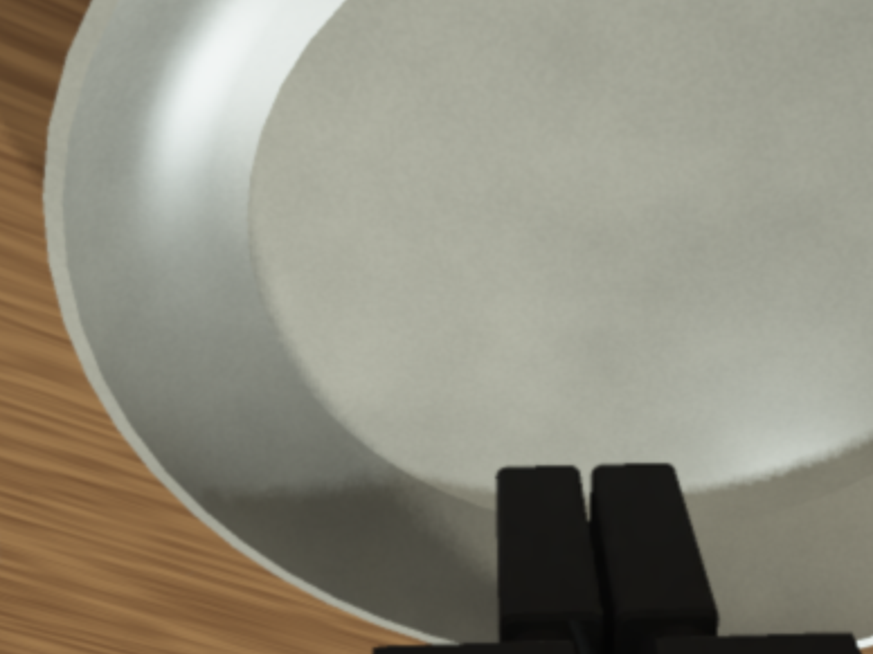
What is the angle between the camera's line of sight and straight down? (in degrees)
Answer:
42 deg
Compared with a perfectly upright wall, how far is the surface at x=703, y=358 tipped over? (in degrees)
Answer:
90 deg
